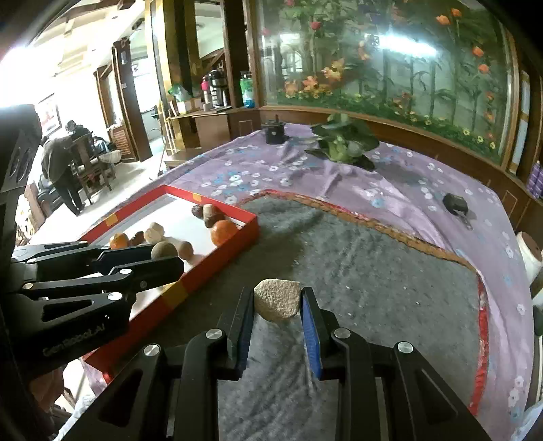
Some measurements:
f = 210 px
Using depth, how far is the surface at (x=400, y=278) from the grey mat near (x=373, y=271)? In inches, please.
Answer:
1.4
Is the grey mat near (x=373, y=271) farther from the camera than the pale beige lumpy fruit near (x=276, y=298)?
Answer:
yep
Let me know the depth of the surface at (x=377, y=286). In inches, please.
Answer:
8.2
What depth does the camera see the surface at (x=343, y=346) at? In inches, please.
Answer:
2.7
